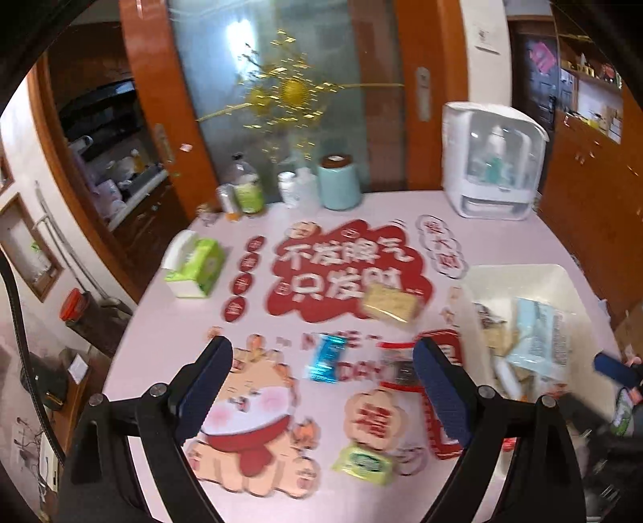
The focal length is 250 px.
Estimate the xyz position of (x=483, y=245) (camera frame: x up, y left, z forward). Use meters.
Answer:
(0.063, -0.382, 0.483)

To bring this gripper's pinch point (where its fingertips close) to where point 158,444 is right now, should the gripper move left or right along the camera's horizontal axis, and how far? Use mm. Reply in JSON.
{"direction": "left", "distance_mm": 45}

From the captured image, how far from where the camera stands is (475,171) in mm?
477

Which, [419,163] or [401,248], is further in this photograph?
[419,163]

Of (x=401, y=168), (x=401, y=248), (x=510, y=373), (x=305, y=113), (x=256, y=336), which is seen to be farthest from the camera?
(x=401, y=168)

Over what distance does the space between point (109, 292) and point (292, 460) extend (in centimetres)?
154.1

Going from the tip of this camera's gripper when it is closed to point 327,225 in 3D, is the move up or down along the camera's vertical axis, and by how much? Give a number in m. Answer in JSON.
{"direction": "up", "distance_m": 0.155}

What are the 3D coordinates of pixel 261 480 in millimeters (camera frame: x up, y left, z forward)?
(-283, 80, 241)

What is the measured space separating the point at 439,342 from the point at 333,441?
8.74 inches

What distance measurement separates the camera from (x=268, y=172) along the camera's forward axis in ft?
2.339

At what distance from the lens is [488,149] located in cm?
43.9

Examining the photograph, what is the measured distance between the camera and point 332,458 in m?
0.259

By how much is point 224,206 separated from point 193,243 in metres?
0.208

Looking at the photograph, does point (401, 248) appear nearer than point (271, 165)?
Yes

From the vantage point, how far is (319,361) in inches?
13.66

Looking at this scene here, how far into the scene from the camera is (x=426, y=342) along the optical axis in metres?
0.101

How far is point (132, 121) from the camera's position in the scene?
1.452m

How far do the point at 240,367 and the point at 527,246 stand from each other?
69.3 cm

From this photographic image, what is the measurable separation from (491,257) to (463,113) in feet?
1.086

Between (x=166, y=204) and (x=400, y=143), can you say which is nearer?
(x=400, y=143)

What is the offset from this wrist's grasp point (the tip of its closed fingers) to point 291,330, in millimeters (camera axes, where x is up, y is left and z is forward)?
(-64, 48, 287)

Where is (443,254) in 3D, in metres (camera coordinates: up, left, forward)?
(0.038, -0.267, 0.484)

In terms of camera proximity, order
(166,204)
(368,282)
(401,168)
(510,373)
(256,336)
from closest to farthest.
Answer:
(510,373), (256,336), (368,282), (401,168), (166,204)

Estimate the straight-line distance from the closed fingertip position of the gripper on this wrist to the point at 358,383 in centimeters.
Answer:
24.6

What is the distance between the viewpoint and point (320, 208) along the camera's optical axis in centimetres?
67.1

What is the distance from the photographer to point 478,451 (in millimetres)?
43

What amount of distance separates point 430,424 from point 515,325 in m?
0.200
